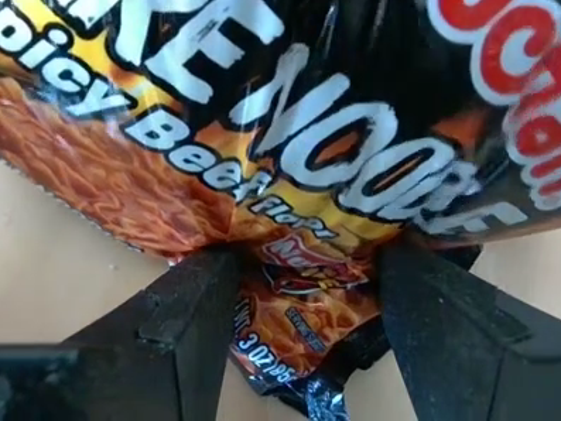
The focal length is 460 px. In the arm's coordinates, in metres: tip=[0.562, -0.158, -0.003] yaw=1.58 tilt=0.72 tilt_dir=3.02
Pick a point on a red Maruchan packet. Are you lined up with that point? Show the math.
Red Maruchan packet: pixel (303, 84)
Spot straight below the gripper: (306, 251)
Offset right in the image ≈ -0.010 m
Offset up in the image ≈ 0.014 m
Image right, in the arm's axes = (cos(yaw), sin(yaw)) = (cos(1.58), sin(1.58)) = (-0.009, 1.000)
Image up, in the arm's axes = (-sin(yaw), cos(yaw)) = (-1.000, -0.009)
Move = offset right × image right + offset up × image up = -0.010 × (-0.009, 1.000) + 0.014 × (-1.000, -0.009) = (-0.014, -0.010) m
Goal = tip + move = (0.562, -0.158) + (-0.014, -0.010) = (0.548, -0.168) m
Distance to move = √((-0.014)² + (-0.010)²) = 0.017 m
Lined up (within 0.02 m)? 0.017 < 0.02, so yes
